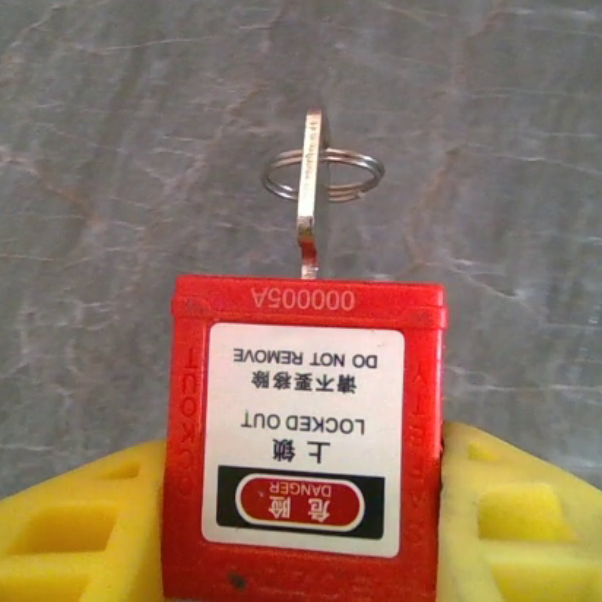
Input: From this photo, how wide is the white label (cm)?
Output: 2.6
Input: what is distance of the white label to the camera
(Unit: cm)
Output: 7.7
